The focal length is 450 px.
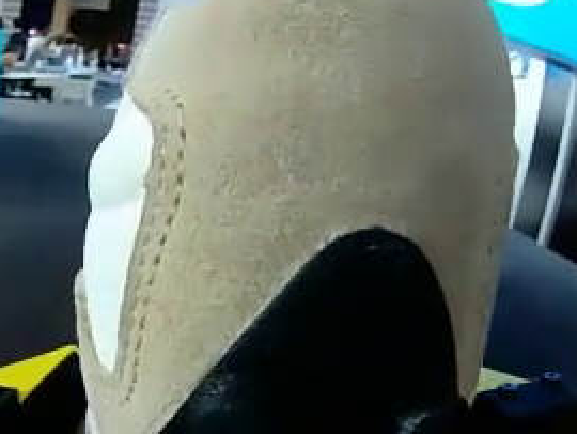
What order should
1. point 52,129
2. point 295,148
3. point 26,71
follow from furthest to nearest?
point 26,71 > point 52,129 > point 295,148

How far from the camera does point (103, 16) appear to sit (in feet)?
16.88

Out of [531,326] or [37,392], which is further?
[531,326]

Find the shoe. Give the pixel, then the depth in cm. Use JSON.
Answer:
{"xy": [317, 157], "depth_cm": 5.9}

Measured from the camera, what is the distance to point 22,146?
0.42 metres

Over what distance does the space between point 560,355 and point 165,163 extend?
0.718 ft

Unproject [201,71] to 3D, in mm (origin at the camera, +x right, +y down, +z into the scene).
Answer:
(-12, -20, 60)

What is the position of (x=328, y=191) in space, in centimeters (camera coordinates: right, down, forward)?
(0.5, -0.3, 6.0)

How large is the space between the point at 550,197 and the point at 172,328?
2095mm

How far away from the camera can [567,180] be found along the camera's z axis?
175.7 cm

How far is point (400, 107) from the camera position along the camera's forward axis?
0.06 m

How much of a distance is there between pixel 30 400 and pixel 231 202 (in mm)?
56

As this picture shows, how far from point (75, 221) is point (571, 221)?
2123 mm

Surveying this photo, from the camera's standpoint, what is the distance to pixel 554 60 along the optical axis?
151.1 centimetres

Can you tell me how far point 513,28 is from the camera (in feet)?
4.57

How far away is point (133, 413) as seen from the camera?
0.06 m

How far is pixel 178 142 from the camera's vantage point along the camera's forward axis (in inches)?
2.34

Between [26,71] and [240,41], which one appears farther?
[26,71]
